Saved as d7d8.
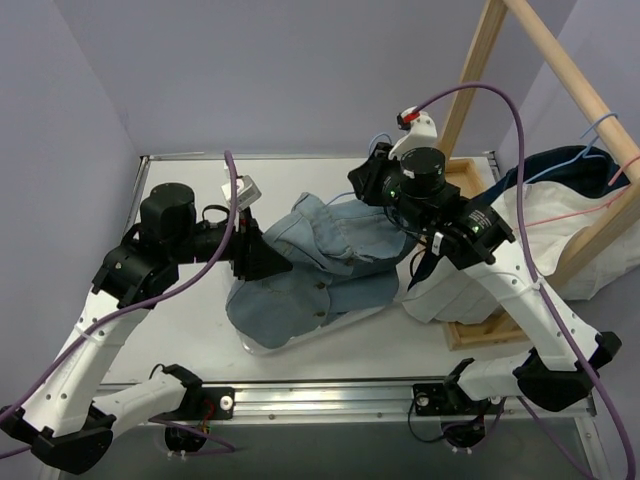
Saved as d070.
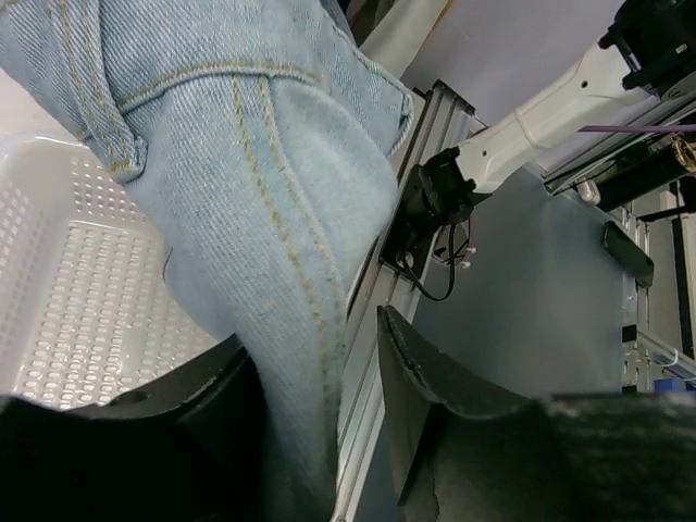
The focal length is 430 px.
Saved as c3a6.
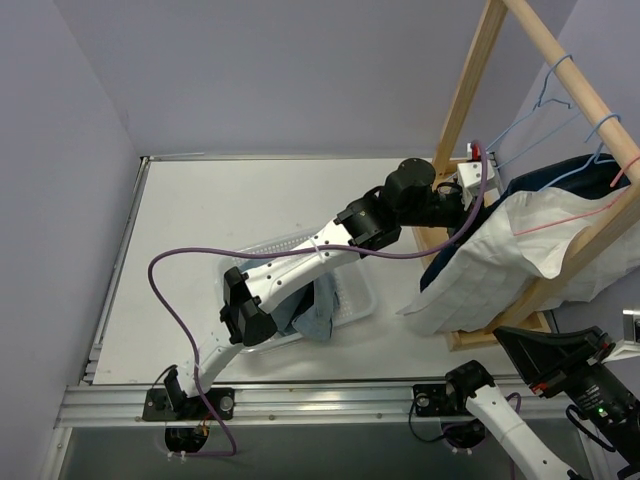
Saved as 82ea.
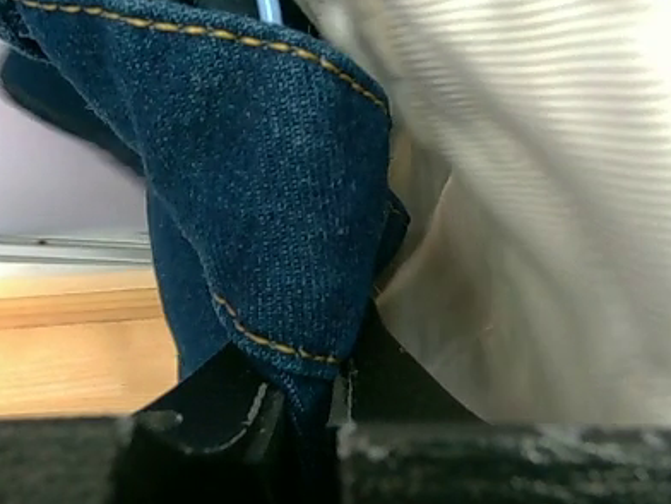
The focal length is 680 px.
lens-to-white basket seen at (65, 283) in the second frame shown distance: 43.4 cm.
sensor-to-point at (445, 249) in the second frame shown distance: 67.3 cm.
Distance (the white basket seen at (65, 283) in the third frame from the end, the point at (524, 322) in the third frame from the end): 64.1 cm.
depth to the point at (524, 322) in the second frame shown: 69.7 cm.
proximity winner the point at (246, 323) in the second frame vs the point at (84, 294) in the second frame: The point at (246, 323) in the second frame.
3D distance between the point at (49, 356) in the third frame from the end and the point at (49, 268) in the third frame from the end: 8.9 cm.
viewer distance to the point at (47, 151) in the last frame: 53.7 cm.
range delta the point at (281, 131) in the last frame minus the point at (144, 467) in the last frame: 5.3 cm.
